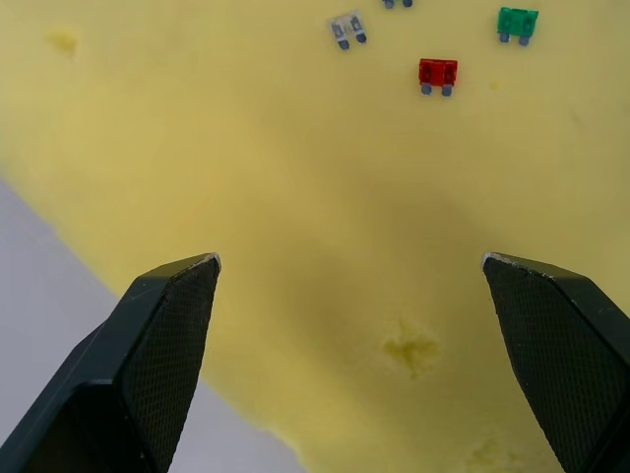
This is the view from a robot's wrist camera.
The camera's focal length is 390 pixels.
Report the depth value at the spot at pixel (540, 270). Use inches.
Roughly 3.2 inches from the viewpoint.
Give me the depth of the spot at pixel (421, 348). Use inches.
5.3 inches, roughly.
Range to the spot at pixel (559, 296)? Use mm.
I'd estimate 72 millimetres.
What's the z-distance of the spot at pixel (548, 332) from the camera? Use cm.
I'd estimate 7.4 centimetres.
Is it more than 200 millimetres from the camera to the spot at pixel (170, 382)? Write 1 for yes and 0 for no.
0
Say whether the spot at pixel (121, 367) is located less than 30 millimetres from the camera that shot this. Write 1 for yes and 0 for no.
0
